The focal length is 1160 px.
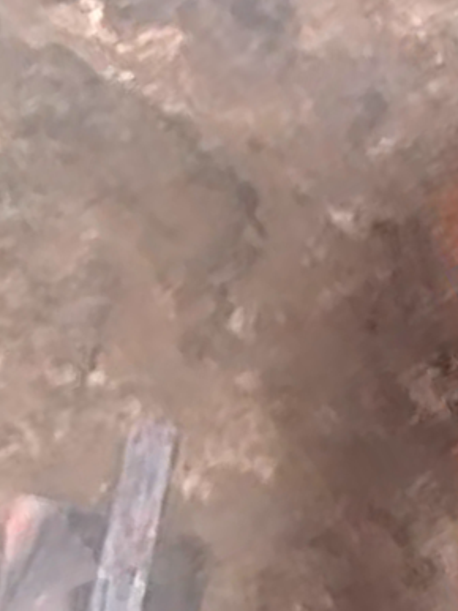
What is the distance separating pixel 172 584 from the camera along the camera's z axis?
1.777ft

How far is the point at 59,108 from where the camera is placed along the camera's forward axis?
69.8cm

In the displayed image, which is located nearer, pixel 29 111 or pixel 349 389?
pixel 349 389

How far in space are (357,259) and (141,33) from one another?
7.91 inches

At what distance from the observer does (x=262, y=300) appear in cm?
62.2

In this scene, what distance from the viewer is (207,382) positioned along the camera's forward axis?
60.3 cm

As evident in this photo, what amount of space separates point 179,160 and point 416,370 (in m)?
0.185

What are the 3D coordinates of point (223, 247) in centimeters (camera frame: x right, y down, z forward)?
(-0.3, -3.1, 64.3)

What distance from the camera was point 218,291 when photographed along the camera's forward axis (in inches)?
24.63

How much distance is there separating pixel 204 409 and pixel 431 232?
15.9 centimetres

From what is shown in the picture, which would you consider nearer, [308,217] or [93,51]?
[308,217]

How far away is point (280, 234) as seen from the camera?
0.644m

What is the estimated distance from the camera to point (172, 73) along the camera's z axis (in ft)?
2.320

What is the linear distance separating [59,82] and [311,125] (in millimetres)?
150

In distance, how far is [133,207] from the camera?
65.7cm

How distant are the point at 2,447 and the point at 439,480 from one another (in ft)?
0.722

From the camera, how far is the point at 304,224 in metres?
0.648

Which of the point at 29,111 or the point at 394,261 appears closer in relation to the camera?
the point at 394,261

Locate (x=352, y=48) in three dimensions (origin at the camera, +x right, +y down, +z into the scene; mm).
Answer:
(73, -149, 705)

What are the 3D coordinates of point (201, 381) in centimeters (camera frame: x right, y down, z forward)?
(-1.4, 3.9, 60.3)

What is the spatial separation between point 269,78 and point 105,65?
9.7cm
